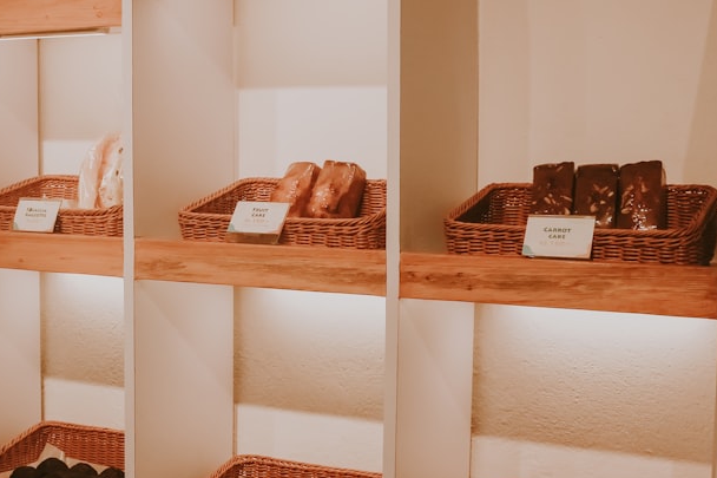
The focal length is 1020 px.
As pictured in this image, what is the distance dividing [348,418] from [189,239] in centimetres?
60

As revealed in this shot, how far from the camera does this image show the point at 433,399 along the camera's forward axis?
2.05 metres

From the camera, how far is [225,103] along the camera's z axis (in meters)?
2.49

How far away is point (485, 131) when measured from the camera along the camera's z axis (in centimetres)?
222

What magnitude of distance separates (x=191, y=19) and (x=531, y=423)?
1184 mm

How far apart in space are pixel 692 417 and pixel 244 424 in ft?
3.61

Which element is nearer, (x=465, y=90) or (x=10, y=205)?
(x=465, y=90)

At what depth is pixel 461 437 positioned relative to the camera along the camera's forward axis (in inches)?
86.7

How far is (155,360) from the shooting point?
2.26 m

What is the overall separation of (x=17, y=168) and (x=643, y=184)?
1.71m

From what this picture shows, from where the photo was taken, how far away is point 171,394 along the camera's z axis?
233 centimetres

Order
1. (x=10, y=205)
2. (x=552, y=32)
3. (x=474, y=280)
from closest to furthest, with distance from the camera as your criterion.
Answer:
1. (x=474, y=280)
2. (x=552, y=32)
3. (x=10, y=205)

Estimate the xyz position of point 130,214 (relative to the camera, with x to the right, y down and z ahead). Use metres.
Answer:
(-0.49, -0.05, 2.20)

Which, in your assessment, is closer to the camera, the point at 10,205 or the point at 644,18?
the point at 644,18

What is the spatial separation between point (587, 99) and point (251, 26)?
2.81 feet

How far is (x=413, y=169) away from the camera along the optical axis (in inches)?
75.9

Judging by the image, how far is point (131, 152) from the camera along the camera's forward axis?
219cm

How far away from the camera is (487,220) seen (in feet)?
6.89

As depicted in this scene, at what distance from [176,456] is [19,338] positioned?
71cm

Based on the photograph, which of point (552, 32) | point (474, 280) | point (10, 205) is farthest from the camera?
point (10, 205)

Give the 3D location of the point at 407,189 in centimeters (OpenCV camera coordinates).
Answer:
(9, -9, 191)

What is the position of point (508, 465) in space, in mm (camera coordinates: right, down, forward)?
(330, 497, 2224)

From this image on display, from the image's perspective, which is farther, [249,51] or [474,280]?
[249,51]
